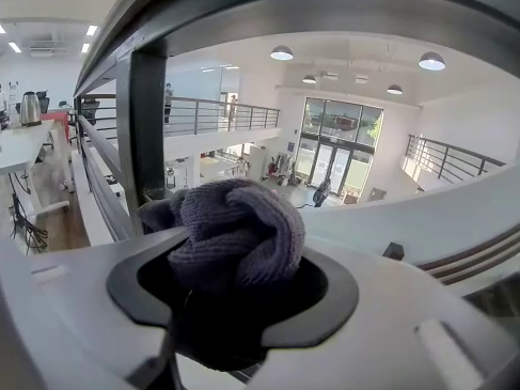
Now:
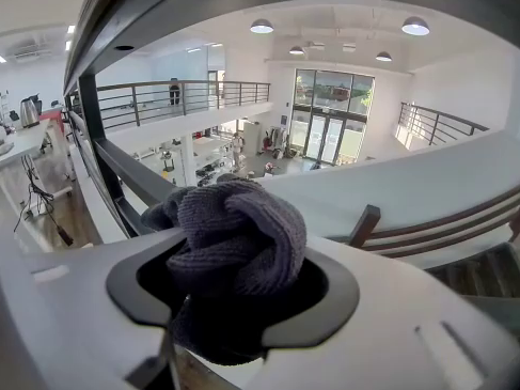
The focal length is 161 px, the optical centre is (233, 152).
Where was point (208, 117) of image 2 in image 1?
[217, 138]
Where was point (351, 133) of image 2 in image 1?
[358, 163]
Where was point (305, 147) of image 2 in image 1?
[311, 176]
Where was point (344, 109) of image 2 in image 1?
[352, 139]
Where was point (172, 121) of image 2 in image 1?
[182, 138]
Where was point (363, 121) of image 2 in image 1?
[370, 152]
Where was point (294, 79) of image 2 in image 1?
[303, 107]
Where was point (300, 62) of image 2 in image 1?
[311, 91]
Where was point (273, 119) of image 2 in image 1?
[280, 145]
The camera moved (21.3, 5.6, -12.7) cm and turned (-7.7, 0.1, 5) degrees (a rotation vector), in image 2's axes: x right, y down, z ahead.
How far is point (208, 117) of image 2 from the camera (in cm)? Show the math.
In image 1: (217, 138)
Lens distortion: small
Corrected for the turn = (217, 138) rotated by (7.7, -0.1, -5) degrees = (214, 117)
Disparity in x = 214 - 208 = 6 px, too small to triangulate
Depth ≈ 415.2 cm
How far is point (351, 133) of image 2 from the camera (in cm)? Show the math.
In image 1: (358, 163)
Lens distortion: too large to triangulate
Depth ≈ 560.3 cm
